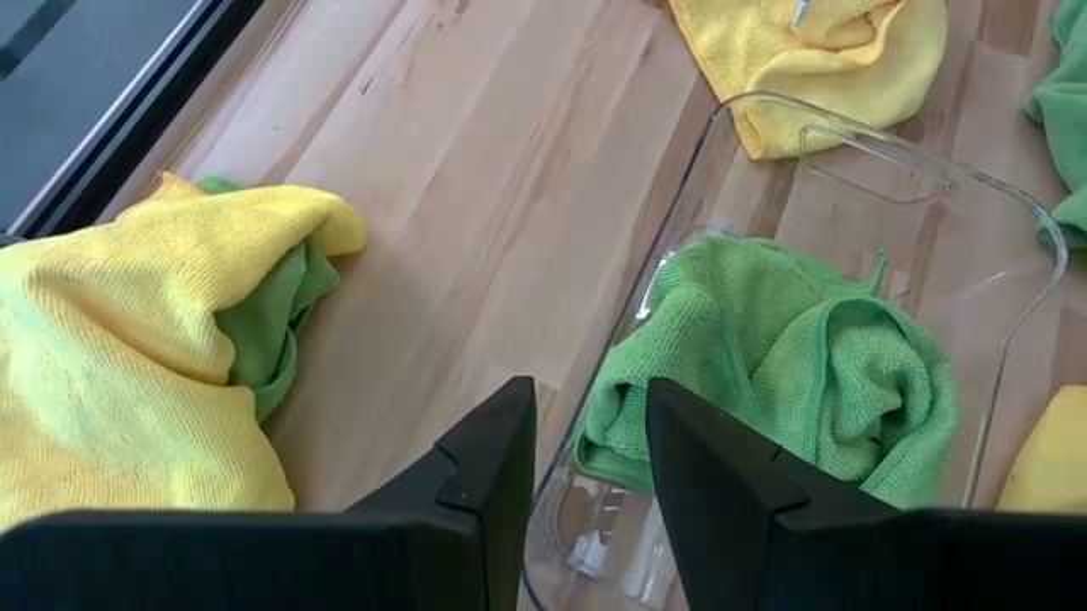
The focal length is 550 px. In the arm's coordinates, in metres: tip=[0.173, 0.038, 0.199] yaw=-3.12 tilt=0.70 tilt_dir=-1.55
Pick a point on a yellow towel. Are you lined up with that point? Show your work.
Yellow towel: at (129, 433)
Going straight down, the gripper lands at: (567, 473)
Error right in the picture ≈ -0.199 m
Error up in the picture ≈ 0.013 m
Picture right, in the arm's axes = (cos(yaw), sin(yaw)) = (cos(-3.12), sin(-3.12)) = (-1.000, -0.022)
Picture up, in the arm's axes = (-sin(yaw), cos(yaw)) = (0.022, -1.000)
Move = error right × picture right + error up × picture up = -0.199 × (-1.000, -0.022) + 0.013 × (0.022, -1.000) = (0.199, -0.009) m
New position = tip + move = (0.173, 0.038) + (0.199, -0.009) = (0.372, 0.029) m
Distance to move = √(0.199² + (-0.009)²) = 0.199 m
Lined up (within 0.02 m)? 0.199 ≥ 0.02, so no
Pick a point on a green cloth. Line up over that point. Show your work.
Green cloth: at (768, 331)
Going straight down, the gripper lands at: (567, 473)
Error right in the picture ≈ 0.098 m
Error up in the picture ≈ 0.063 m
Picture right, in the arm's axes = (cos(yaw), sin(yaw)) = (cos(-3.12), sin(-3.12)) = (-1.000, -0.022)
Picture up, in the arm's axes = (-sin(yaw), cos(yaw)) = (0.022, -1.000)
Move = error right × picture right + error up × picture up = 0.098 × (-1.000, -0.022) + 0.063 × (0.022, -1.000) = (-0.097, -0.065) m
New position = tip + move = (0.173, 0.038) + (-0.097, -0.065) = (0.076, -0.027) m
Distance to move = √((-0.097)² + (-0.065)²) = 0.117 m
Lined up before the move (within 0.02 m)? 0.117 ≥ 0.02, so no
